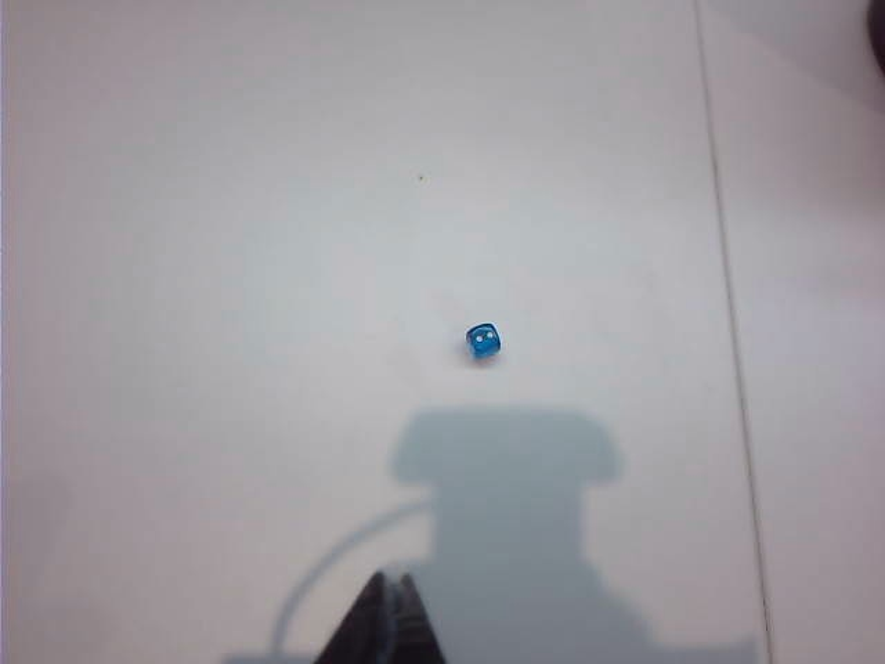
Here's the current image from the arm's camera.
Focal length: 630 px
How big is the gap between the gripper tips and the blue die at <484, 339>? Tell me briefly.
Answer: Approximately 16.8 centimeters.
